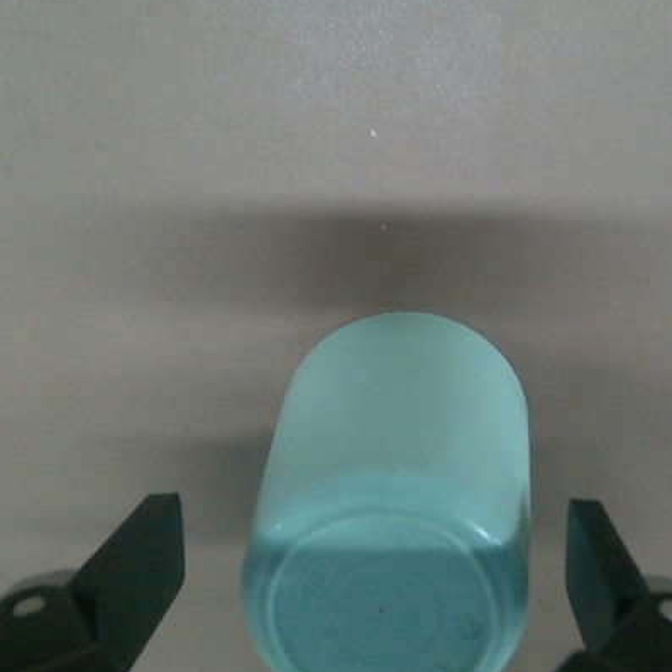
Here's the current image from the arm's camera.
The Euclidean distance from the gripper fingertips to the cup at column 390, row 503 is 5.2 centimetres.
